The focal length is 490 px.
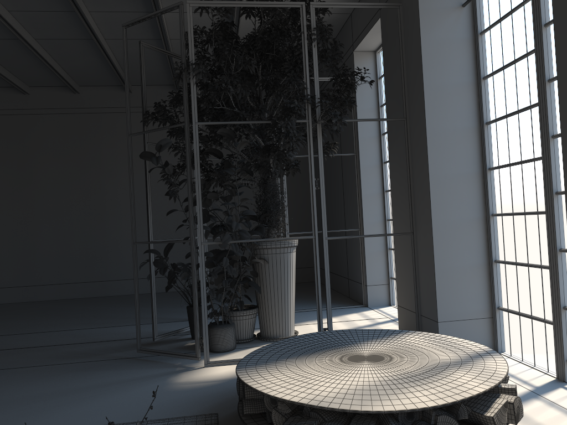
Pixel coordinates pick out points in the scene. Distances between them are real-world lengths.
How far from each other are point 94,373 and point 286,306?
203 centimetres

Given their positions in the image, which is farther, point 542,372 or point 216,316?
point 216,316

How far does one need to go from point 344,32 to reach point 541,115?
15.0 ft

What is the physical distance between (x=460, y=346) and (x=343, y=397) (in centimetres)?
122

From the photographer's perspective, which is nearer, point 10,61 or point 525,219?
point 525,219

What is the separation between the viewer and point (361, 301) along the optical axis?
293 inches

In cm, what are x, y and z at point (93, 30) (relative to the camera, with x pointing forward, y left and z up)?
(696, 269, 259)

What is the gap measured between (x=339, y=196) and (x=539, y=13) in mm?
5021

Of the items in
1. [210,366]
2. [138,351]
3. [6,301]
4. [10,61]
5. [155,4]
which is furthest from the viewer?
[6,301]

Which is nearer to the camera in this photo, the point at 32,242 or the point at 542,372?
the point at 542,372

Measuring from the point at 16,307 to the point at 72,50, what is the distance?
4773 mm

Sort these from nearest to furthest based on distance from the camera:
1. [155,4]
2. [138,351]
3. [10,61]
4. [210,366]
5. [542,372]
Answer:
1. [542,372]
2. [210,366]
3. [138,351]
4. [155,4]
5. [10,61]

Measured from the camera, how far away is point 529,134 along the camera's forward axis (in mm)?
3926

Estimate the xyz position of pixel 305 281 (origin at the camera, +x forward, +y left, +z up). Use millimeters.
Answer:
(10587, -472, -1498)

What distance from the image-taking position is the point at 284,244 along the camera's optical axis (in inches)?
211

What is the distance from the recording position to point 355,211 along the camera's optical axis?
7524 mm

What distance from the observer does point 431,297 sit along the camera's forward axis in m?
4.55

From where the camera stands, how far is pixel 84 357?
5.12 m

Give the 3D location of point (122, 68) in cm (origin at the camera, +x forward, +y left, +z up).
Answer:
(911, 299, 268)

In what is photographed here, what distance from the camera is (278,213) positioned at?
5.59 meters

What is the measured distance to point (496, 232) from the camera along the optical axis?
14.6 feet

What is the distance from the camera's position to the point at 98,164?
10.1m

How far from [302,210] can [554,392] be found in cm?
748
